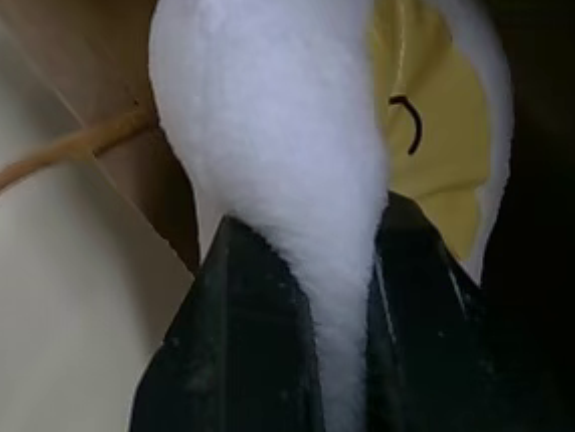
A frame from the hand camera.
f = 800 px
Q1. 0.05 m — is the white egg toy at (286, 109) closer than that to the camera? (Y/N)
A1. N

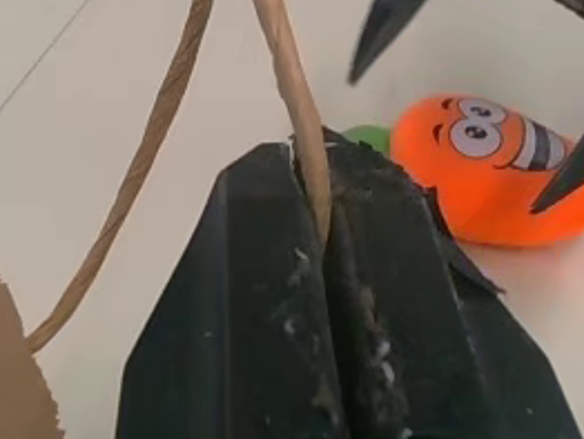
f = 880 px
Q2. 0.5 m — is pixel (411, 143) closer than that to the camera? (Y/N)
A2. Y

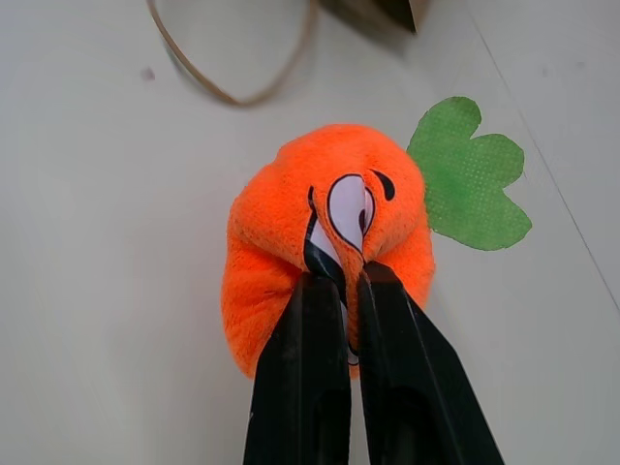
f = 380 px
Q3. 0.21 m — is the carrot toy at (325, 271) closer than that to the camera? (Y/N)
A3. Y

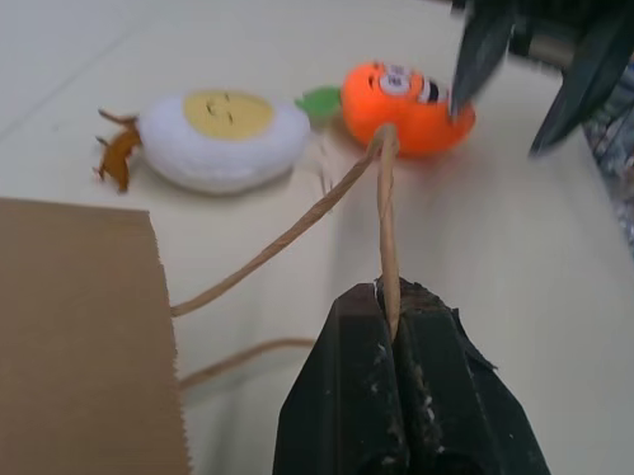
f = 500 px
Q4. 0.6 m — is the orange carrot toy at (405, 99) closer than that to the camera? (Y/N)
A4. Y

